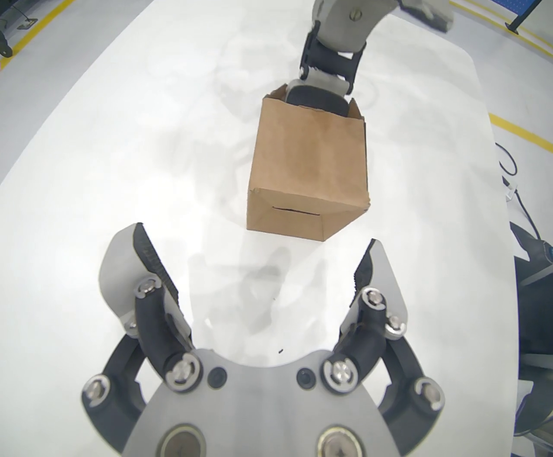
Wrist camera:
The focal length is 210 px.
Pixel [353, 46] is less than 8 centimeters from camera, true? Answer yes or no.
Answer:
No
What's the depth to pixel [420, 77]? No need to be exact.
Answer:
The distance from the camera to pixel [420, 77] is 32 centimeters.
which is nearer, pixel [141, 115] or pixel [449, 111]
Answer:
Between pixel [449, 111] and pixel [141, 115], the nearer to the camera turns out to be pixel [141, 115].
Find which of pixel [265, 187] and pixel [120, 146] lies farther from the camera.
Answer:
Checking pixel [265, 187] against pixel [120, 146], the farther from the camera turns out to be pixel [120, 146].
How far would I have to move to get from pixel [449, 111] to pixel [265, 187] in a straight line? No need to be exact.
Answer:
Straight-line distance, pixel [449, 111] to pixel [265, 187]: 38 centimeters.
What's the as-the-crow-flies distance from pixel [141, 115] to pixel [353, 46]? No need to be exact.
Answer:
As the crow flies, pixel [141, 115] to pixel [353, 46] is 23 centimeters.
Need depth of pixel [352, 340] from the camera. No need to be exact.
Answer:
In camera coordinates, pixel [352, 340] has a depth of 7 centimeters.
